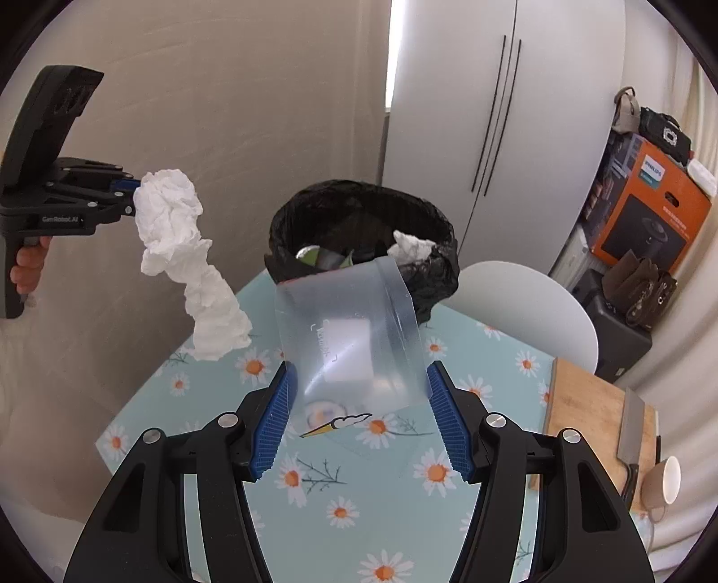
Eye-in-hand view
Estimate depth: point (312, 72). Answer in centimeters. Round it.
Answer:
59
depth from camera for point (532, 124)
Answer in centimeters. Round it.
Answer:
80
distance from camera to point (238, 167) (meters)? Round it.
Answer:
0.58
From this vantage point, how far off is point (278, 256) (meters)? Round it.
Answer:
0.30
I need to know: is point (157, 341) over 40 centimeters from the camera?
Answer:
yes
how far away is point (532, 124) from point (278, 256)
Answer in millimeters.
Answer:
1167
